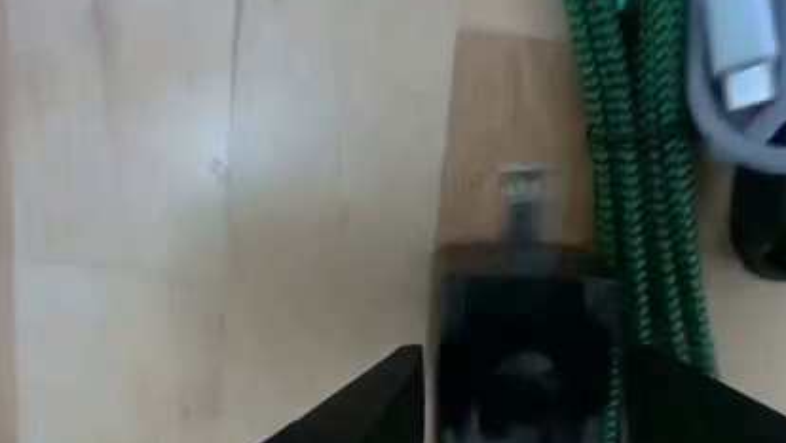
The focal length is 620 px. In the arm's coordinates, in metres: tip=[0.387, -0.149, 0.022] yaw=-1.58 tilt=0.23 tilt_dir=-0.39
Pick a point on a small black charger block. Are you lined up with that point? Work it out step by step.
Small black charger block: at (528, 333)
Spot straight below the gripper: (531, 374)
Offset right in the picture ≈ 0.000 m
Offset up in the picture ≈ 0.008 m
Picture right, in the arm's axes = (cos(yaw), sin(yaw)) = (cos(-1.58), sin(-1.58)) = (-0.009, -1.000)
Picture up, in the arm's axes = (-sin(yaw), cos(yaw)) = (1.000, -0.009)
Move = offset right * picture right + offset up * picture up = 0.000 * (-0.009, -1.000) + 0.008 * (1.000, -0.009) = (0.008, 0.000) m
Goal = tip + move = (0.387, -0.149) + (0.008, 0.000) = (0.395, -0.149) m
Length of the move = sqrt(0.008^2 + 0.000^2) = 0.008 m
Lined up (within 0.02 m)? 0.008 < 0.02, so yes
